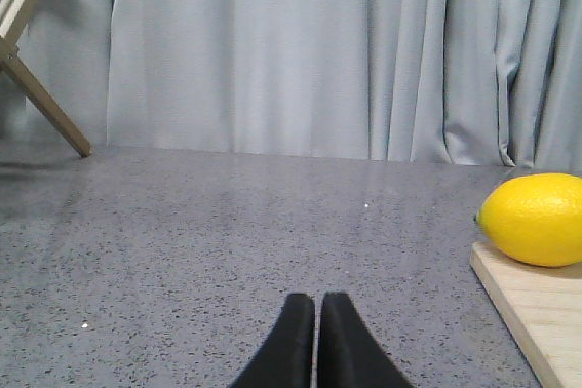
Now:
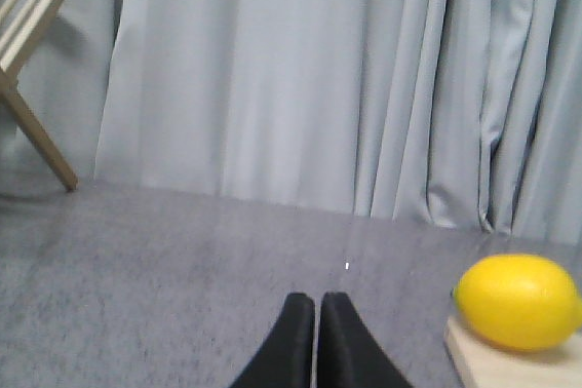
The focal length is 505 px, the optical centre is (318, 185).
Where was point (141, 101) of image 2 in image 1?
[145, 61]
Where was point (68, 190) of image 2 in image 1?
[82, 156]
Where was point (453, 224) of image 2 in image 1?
[473, 161]
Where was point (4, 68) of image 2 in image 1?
[2, 35]
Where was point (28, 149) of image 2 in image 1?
[39, 119]
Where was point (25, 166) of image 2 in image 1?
[38, 138]
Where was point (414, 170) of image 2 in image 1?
[429, 111]
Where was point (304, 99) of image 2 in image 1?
[310, 45]
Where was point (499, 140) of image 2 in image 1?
[516, 71]
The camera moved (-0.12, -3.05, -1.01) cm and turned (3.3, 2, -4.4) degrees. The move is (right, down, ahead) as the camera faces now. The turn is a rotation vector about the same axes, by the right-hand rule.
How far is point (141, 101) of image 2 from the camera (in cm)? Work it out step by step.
In image 1: (145, 61)
Lens distortion: small
Corrected for the turn = (145, 61) rotated by (-3.3, -2, 4.4) degrees = (136, 77)
Disparity in y = 77 - 101 = -24 px
Pixels from centre = 77 - 185 = -108 px
Depth = (focal length * move down - pixels from centre * move ahead) / disparity = (505 * (-3.05) - (-108) * (-1.01)) / (-24) = (-1540.25 - 109.08) / (-24) = -1649.33 / (-24) = 68.7 cm
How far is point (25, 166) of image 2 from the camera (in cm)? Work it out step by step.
In image 1: (38, 138)
Lens distortion: small
Corrected for the turn = (38, 138) rotated by (-3.3, -2, 4.4) degrees = (19, 144)
Disparity in y = 144 - 166 = -22 px
Pixels from centre = 144 - 185 = -41 px
Depth = (focal length * move down - pixels from centre * move ahead) / disparity = (505 * (-3.05) - (-41) * (-1.01)) / (-22) = (-1540.25 - 41.41) / (-22) = -1581.66 / (-22) = 71.9 cm
